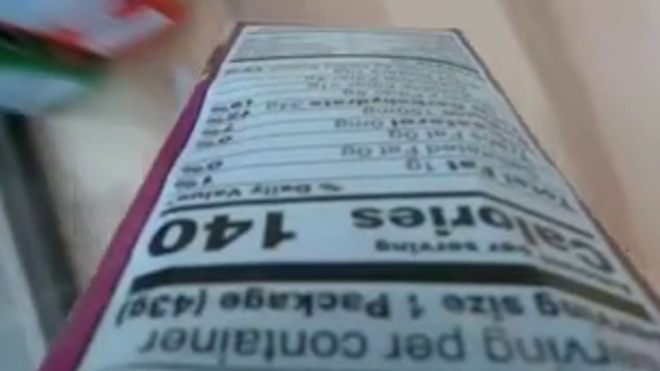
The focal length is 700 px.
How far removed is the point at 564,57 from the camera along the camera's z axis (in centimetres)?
26.4

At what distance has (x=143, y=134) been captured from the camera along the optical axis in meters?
0.322

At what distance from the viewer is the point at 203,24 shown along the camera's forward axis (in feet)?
1.023

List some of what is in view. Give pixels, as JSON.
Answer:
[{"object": "small pink packet", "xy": [421, 369]}]

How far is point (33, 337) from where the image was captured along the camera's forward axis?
33.6 cm

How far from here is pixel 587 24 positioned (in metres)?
0.261

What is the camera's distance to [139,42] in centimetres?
30.7

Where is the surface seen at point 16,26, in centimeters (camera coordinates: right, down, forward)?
(-11.7, -5.9, 25.7)

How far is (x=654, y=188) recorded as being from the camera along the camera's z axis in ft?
0.831

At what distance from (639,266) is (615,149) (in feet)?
0.136

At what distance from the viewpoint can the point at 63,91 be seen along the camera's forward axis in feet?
1.040

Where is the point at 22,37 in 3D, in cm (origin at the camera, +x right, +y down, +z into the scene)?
(-12.0, -5.8, 26.9)
